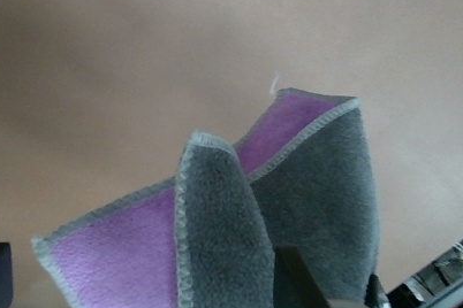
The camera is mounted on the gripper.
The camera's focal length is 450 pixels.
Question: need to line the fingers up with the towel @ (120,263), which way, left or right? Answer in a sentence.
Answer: The side of the gripper that the towel @ (120,263) is on is the left.

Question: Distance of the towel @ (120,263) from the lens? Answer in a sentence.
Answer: From the look of it, the towel @ (120,263) is 18.5 cm from the camera.

